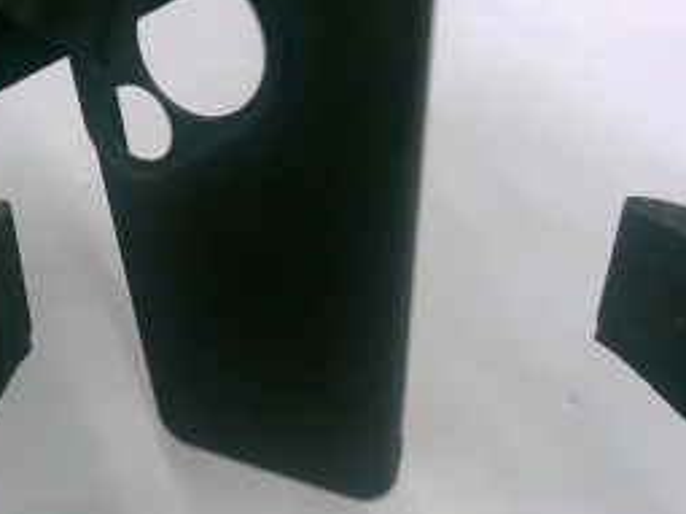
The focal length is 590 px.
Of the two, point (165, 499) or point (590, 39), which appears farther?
point (590, 39)

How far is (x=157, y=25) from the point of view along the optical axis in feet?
1.39

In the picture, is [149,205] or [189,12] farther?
[189,12]

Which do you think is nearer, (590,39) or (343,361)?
(343,361)

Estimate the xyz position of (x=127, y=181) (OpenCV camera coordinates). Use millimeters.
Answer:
(-50, -17, 130)

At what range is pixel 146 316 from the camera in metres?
0.15

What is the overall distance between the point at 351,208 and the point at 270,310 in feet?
0.12

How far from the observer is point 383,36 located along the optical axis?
98 millimetres

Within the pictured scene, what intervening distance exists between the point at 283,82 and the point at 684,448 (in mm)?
192

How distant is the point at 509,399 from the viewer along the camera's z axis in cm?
23.2

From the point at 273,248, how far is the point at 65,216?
244 millimetres

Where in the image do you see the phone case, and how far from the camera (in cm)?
(281, 243), 12.7 cm

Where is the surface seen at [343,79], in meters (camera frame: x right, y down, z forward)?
(0.000, -0.032, 0.104)

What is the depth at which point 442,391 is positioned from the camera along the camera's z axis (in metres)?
0.24

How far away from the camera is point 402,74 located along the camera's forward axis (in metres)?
0.10

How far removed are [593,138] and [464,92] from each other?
0.07 metres

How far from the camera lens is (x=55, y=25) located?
0.10 m

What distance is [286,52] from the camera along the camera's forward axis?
0.10 metres

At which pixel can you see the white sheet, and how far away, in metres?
(539, 111), 0.318 metres
